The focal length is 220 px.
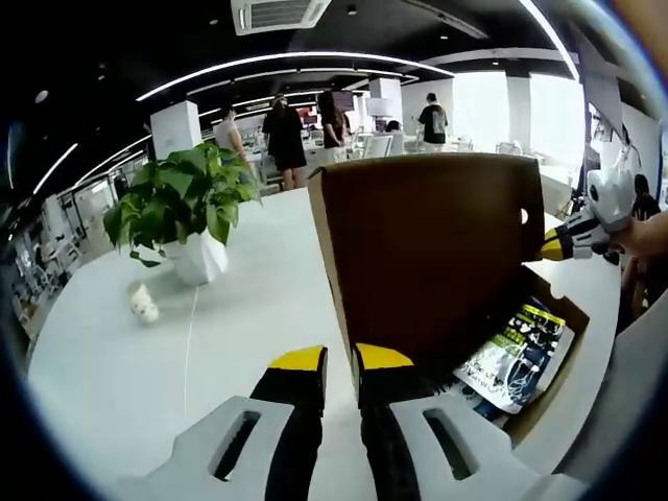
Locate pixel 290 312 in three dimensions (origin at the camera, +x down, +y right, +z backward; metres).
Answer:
(0.108, -0.086, -0.356)

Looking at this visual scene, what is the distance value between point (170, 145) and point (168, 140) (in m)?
0.15

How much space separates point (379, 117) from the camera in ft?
11.53

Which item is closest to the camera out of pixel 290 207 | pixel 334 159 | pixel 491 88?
pixel 290 207

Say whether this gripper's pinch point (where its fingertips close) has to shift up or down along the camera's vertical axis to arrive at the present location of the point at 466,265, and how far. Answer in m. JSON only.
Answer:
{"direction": "up", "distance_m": 0.032}

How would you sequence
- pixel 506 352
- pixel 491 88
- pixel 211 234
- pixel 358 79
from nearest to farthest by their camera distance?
1. pixel 506 352
2. pixel 211 234
3. pixel 491 88
4. pixel 358 79

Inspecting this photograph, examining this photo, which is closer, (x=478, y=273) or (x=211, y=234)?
(x=478, y=273)

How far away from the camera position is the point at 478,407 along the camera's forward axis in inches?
6.09

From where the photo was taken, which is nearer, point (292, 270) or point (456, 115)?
point (292, 270)

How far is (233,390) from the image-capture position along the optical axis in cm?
22.8

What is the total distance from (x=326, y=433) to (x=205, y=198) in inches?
16.86

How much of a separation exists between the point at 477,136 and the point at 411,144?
2256 mm

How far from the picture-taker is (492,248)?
0.716 feet

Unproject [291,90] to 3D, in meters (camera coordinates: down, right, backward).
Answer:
(-4.723, -1.499, -5.243)

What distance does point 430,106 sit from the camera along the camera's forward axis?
290.5 centimetres

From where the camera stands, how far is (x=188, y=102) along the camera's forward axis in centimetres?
345.7

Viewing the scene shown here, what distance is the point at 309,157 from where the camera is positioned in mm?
2960

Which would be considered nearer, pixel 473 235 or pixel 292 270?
pixel 473 235

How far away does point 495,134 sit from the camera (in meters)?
3.73

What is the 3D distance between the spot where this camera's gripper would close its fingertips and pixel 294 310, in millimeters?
254

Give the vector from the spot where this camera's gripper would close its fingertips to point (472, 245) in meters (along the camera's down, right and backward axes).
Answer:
(-0.053, 0.139, -0.078)

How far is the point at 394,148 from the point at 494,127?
313.0 centimetres

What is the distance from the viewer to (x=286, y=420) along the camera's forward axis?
0.05 meters

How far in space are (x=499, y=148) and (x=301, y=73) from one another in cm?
513.6

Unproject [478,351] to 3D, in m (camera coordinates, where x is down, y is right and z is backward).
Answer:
(0.118, 0.157, -0.199)

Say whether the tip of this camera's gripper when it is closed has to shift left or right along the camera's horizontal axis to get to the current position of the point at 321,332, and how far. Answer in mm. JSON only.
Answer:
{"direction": "left", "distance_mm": 27}

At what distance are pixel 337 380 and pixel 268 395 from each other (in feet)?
0.72
